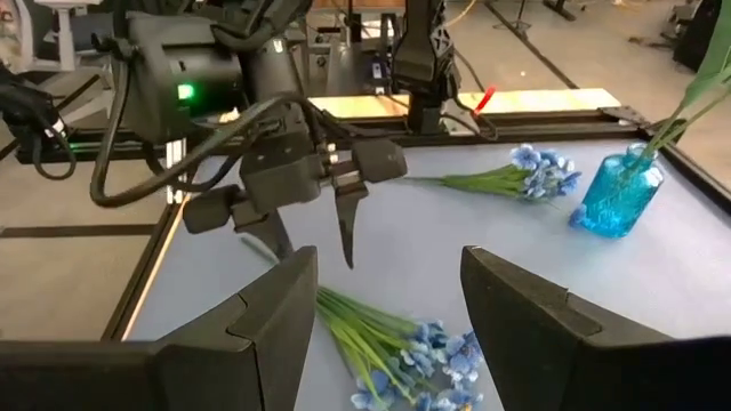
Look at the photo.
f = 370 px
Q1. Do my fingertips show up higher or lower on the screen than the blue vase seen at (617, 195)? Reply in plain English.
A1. The fingertips are lower in the photo.

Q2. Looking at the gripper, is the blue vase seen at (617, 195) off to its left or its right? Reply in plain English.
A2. In the photo, the blue vase seen at (617, 195) is found to the right of the gripper.

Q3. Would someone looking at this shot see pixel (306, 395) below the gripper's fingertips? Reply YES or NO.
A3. YES.

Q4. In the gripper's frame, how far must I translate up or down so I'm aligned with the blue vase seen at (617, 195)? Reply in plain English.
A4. The TCP, moving up or down in the gripper's own frame to center on the blue vase seen at (617, 195), needs to go 8.6 centimeters down.

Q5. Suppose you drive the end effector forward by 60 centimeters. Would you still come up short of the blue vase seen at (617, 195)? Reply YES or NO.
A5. NO

